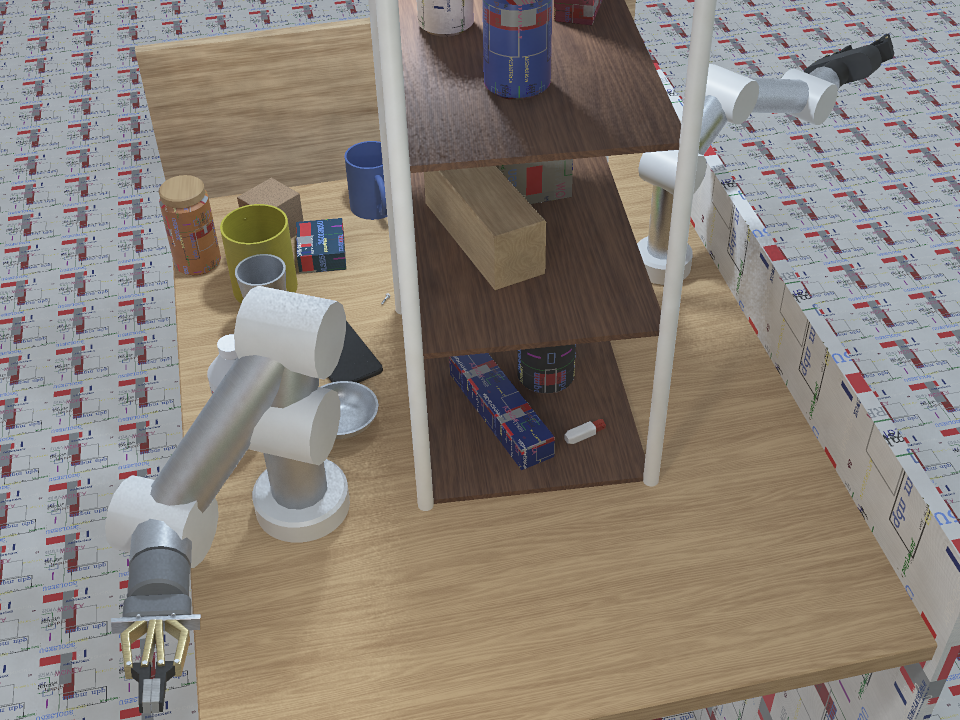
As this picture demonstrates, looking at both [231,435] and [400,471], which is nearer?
[231,435]

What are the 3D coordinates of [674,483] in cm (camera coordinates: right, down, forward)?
(23.2, 14.8, 145.3)

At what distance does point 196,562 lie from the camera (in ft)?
4.395

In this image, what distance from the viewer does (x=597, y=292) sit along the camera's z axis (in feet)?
4.395

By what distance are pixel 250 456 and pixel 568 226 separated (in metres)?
0.480

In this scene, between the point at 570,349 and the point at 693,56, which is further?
the point at 570,349

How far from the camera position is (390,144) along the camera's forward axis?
1087 millimetres

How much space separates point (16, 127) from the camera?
3756 millimetres

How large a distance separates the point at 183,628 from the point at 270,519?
0.646 ft

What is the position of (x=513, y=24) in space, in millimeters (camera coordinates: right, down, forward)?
(31, -312, 1132)

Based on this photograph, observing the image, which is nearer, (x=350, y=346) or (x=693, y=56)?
(x=693, y=56)

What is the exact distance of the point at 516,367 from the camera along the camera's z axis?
1.595 meters

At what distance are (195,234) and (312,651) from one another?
678 millimetres

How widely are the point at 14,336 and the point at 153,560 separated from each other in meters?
1.986

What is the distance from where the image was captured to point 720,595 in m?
1.333

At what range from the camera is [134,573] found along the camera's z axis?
125.1 cm

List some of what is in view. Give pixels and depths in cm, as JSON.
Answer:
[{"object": "box", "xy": [320, 245], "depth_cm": 175.5}, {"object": "jar", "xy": [189, 225], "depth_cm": 169.5}]

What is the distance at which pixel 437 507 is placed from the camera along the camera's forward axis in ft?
4.701
